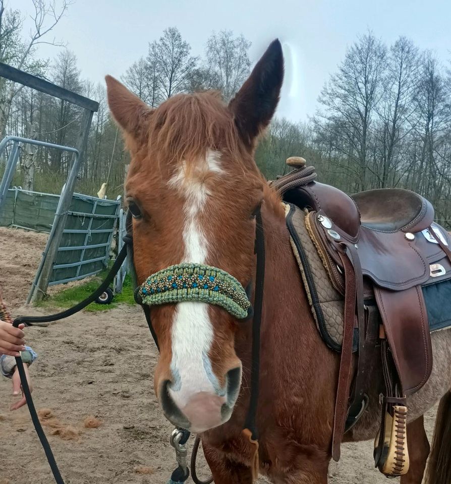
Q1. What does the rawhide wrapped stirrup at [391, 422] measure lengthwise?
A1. 0.39 m

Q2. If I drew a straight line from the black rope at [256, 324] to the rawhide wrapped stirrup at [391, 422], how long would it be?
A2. 0.49 m

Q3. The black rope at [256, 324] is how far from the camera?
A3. 1.24 m

